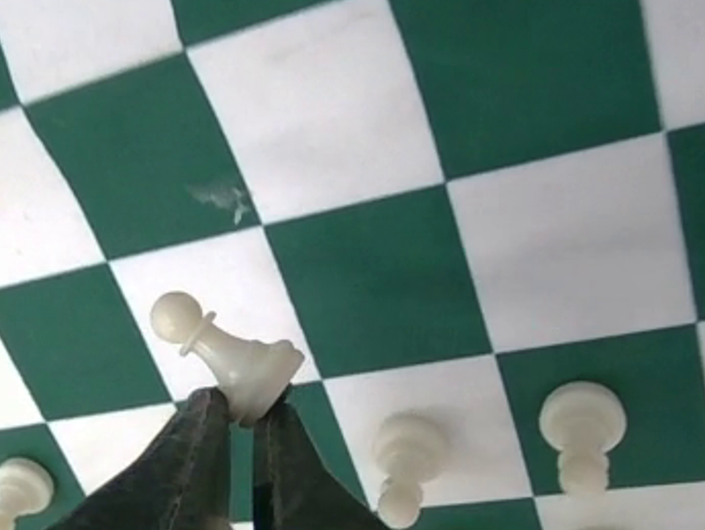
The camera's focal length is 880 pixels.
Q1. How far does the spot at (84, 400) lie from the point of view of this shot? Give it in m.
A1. The depth is 0.204 meters.

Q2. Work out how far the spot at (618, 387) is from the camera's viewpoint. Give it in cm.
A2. About 17.3 centimeters.

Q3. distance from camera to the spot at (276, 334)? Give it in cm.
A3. 18.4 centimeters or so.

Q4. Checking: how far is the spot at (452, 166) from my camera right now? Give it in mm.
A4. Estimated at 159 millimeters.

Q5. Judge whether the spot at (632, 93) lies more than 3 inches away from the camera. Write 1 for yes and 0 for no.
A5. 1

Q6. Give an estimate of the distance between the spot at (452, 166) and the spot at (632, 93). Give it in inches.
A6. Close to 1.2 inches.

